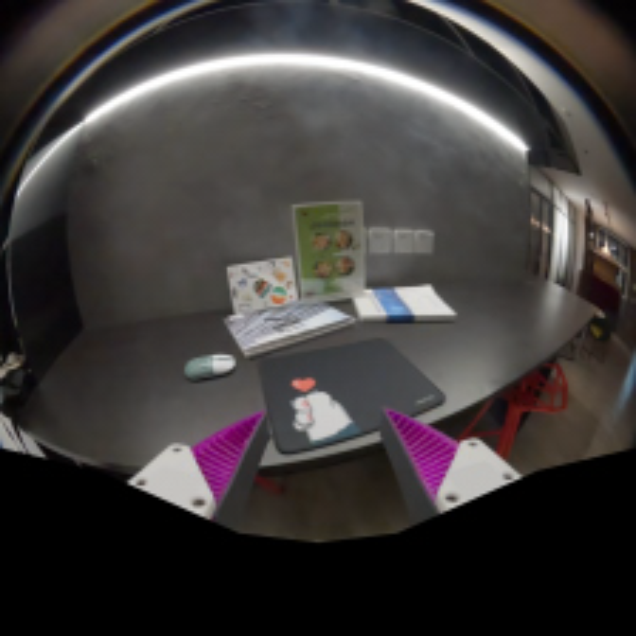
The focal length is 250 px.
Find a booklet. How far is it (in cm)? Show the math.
Location: (293, 325)
Edge pixels: (232, 339), (340, 312)
Span in pixels = sqrt((340 - 232)**2 + (339 - 312)**2) = 111 px
Actual span ~ 30.3 cm
Depth = focal length * actual span / span in pixels = 250 * 30.3 / 111 = 68.2 cm
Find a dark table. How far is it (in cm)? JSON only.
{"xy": [114, 384], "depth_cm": 39.4}
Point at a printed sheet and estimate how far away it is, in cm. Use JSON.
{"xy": [265, 288], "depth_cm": 76.5}
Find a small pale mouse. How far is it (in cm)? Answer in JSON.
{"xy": [205, 364], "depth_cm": 45.3}
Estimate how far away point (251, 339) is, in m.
0.574
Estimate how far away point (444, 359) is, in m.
0.496
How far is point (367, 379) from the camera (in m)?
0.445
